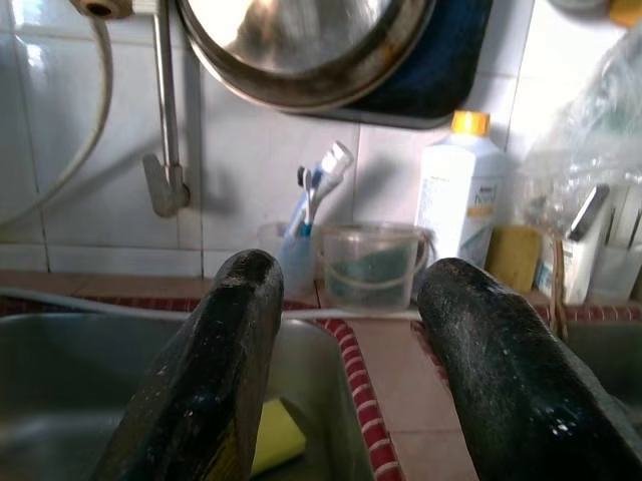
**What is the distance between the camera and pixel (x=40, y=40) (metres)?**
Around 0.428 metres

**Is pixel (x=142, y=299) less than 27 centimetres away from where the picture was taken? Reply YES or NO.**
NO

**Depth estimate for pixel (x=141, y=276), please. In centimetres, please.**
Around 51.3 centimetres

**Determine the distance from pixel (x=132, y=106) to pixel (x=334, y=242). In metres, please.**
Around 0.275 metres

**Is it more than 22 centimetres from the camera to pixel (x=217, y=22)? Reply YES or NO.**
YES

